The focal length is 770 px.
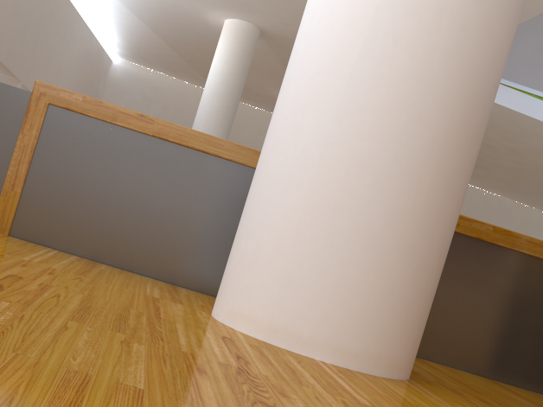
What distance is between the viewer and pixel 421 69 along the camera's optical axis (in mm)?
1433

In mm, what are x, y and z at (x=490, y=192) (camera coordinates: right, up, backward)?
(3807, 189, -13714)

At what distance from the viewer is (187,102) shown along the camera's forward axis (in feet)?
42.3

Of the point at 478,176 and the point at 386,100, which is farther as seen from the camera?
the point at 478,176

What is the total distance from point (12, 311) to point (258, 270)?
24.0 inches

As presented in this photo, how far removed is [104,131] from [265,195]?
68 centimetres

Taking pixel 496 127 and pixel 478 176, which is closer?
pixel 496 127

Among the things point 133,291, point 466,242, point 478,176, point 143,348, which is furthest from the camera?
point 478,176

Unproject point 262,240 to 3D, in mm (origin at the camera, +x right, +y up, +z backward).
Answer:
(-18, -72, -1477)

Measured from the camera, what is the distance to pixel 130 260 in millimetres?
2011

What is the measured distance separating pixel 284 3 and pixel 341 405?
7161 millimetres

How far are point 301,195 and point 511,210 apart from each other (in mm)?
13003

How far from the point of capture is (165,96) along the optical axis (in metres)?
12.8

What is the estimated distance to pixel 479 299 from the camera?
2.16 meters

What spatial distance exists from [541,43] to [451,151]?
13.4 metres

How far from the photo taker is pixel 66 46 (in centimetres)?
768

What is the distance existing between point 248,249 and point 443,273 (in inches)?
32.7

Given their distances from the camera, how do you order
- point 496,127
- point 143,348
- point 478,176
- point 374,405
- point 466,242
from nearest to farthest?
1. point 143,348
2. point 374,405
3. point 466,242
4. point 496,127
5. point 478,176

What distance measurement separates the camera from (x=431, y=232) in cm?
147

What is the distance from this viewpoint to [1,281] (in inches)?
45.3

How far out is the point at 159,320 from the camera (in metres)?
1.27

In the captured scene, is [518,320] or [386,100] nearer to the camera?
[386,100]

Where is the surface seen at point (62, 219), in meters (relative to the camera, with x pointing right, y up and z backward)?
(-0.55, -0.04, -1.99)
